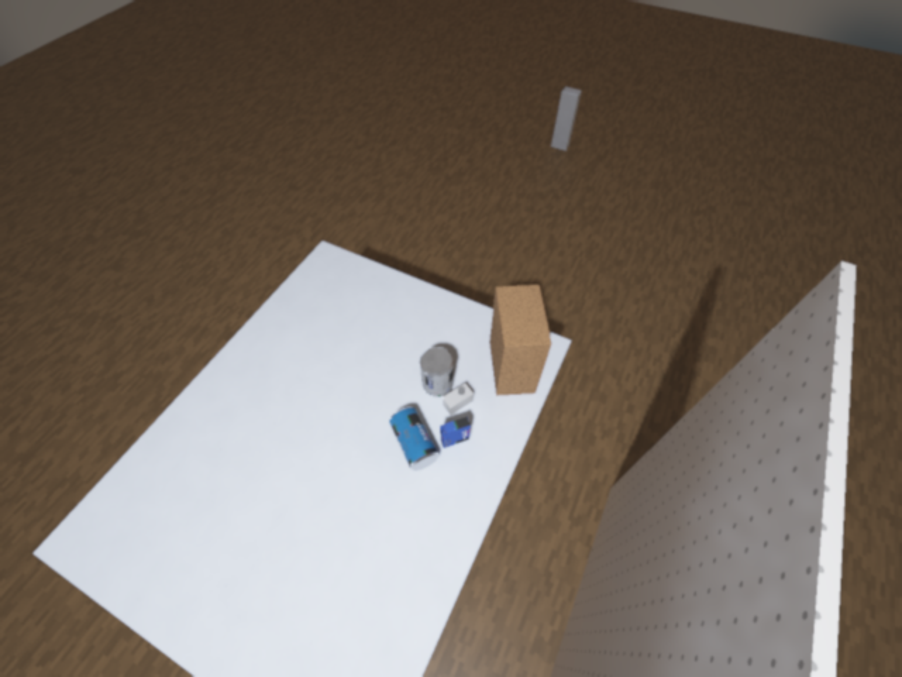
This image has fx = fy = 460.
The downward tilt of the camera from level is 57 deg.
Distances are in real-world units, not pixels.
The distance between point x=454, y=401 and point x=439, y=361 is 3.9 inches.
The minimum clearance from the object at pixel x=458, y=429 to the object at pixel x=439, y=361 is 3.9 inches.
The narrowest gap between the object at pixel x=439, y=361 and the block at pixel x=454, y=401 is 0.6 inches.
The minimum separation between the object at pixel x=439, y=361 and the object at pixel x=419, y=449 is 2.2 inches.
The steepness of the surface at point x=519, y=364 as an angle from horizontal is 90 deg.
